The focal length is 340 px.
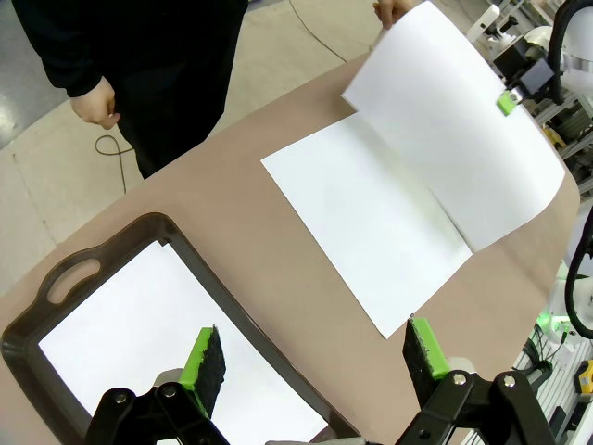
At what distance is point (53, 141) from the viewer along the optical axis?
123.8cm

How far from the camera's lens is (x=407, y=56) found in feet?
1.183

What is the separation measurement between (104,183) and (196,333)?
1170 mm

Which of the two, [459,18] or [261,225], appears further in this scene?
[459,18]

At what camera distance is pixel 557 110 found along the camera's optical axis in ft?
4.913

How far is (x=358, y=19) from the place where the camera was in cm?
194.2

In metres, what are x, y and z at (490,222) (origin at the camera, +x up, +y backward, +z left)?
(0.004, -0.417, -0.275)

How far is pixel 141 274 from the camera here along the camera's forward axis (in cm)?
36.5

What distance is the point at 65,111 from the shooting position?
4.241 ft

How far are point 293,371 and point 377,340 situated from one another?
12.7 cm

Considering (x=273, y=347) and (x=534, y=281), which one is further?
(x=534, y=281)

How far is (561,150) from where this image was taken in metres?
1.661

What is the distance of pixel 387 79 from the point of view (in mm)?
397

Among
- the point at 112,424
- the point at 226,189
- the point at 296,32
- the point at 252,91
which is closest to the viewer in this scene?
the point at 112,424

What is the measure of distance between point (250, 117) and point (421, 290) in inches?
13.87

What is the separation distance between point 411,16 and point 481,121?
0.156 metres

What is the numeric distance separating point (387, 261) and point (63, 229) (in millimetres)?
1276

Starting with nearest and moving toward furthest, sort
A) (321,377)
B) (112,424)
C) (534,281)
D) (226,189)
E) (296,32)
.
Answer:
(112,424)
(321,377)
(226,189)
(534,281)
(296,32)

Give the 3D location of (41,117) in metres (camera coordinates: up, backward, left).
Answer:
(0.535, -1.251, 1.254)

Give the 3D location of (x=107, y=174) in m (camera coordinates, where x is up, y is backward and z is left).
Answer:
(0.217, -1.265, 0.799)

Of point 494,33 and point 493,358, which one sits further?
point 493,358

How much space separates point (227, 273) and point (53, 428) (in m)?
0.299

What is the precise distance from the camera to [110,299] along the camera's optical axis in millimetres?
346
